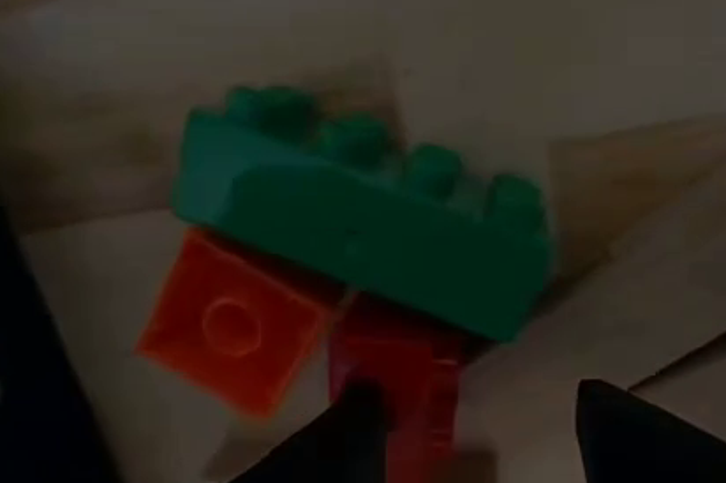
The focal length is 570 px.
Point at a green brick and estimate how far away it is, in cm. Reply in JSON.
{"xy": [302, 185], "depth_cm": 9.4}
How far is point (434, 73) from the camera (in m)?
0.116
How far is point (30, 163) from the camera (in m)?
0.136
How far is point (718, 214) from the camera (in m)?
0.106
